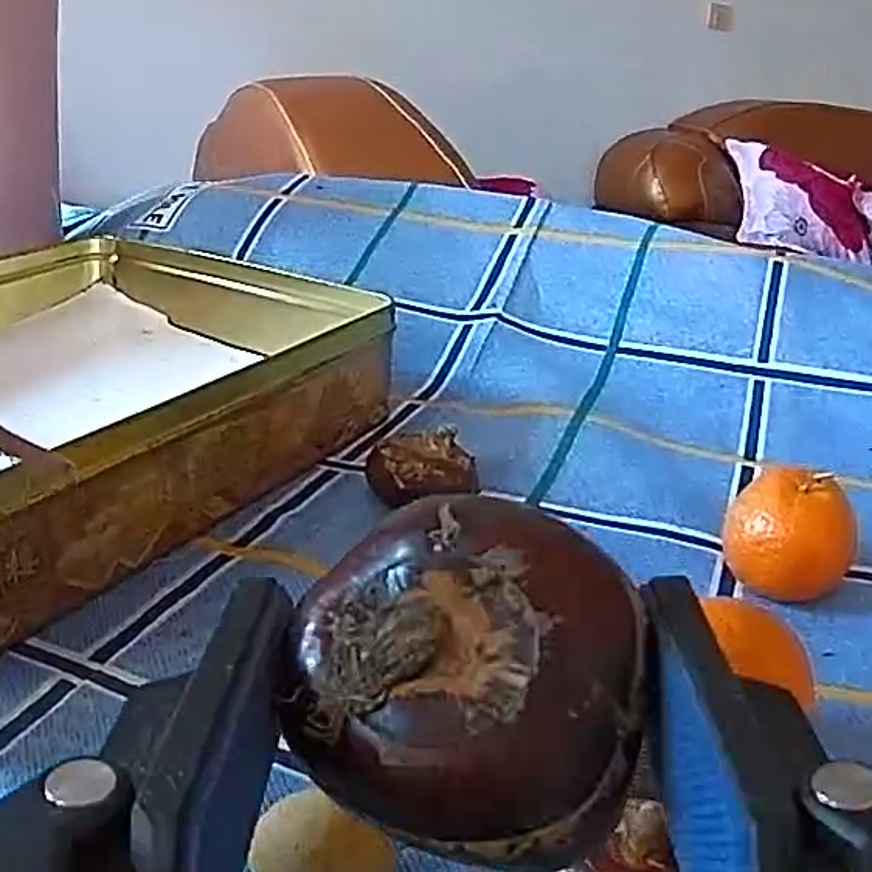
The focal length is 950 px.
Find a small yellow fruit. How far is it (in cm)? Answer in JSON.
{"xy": [318, 858], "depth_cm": 16.3}
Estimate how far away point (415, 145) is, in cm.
152.6
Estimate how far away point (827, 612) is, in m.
0.289
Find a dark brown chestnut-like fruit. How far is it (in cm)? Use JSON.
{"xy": [464, 683], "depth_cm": 9.6}
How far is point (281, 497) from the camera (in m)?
0.345
